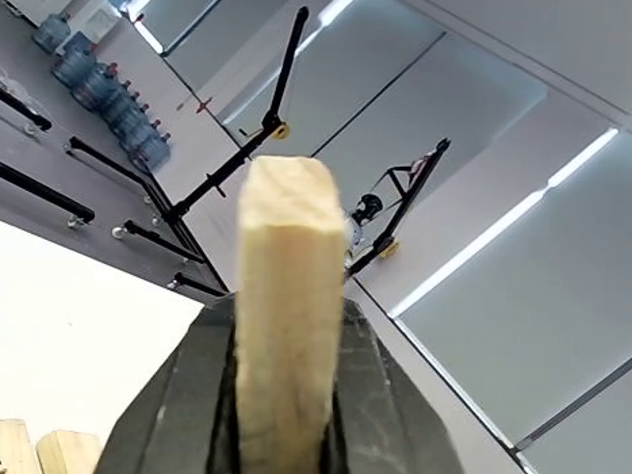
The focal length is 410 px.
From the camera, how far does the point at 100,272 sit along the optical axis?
507mm

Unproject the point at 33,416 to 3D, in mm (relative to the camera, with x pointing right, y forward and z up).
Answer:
(-205, 278, -130)

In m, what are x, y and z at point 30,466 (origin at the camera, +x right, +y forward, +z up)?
(-0.165, 0.219, -0.132)

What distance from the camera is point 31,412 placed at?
28.0cm

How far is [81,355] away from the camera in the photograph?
1.202ft

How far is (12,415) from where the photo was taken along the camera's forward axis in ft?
0.871

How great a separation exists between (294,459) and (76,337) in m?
0.399

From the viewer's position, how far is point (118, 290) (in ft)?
1.675

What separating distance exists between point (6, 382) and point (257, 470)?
1.044 ft

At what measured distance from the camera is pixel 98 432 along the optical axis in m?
0.315

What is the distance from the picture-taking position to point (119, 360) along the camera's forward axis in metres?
0.408

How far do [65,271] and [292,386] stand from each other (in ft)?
1.569

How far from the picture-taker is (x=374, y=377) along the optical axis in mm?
61

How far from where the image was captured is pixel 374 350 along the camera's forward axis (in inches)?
2.61

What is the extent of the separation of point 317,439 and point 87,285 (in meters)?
0.481

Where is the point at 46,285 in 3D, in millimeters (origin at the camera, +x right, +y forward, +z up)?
(-273, 399, -49)
